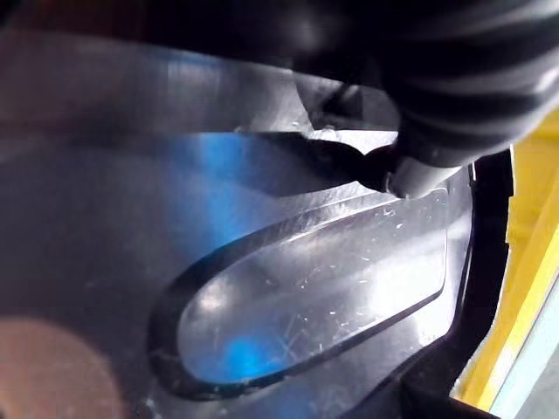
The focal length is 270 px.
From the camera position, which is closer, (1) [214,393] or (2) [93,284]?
(2) [93,284]

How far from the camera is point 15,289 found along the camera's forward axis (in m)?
0.063

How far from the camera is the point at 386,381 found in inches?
6.52

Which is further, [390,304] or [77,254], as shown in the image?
[390,304]

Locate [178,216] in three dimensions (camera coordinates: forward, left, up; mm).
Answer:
(92, 36, 3)

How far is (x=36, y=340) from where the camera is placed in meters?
0.069

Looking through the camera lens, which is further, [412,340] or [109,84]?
[412,340]

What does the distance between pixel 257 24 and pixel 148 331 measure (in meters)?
0.093

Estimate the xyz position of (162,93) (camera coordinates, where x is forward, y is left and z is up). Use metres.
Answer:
(0.073, 0.033, 0.035)

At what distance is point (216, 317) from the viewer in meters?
0.098

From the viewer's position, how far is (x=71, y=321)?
7.6 cm

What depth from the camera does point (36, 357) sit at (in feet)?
0.228

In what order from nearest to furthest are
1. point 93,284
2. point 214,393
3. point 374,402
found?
point 93,284, point 214,393, point 374,402

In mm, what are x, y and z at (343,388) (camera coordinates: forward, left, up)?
(150, -32, -90)

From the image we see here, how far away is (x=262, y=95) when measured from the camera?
85 mm

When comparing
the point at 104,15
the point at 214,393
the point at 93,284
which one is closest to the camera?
the point at 104,15

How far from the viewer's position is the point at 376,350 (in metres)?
0.163

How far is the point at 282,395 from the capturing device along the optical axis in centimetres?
13.1

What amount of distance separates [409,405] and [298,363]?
92mm

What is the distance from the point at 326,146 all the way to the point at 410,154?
32 millimetres

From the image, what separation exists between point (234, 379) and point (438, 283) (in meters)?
0.164

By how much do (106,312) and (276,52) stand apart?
8.9 cm

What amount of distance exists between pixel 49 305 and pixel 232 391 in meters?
0.076
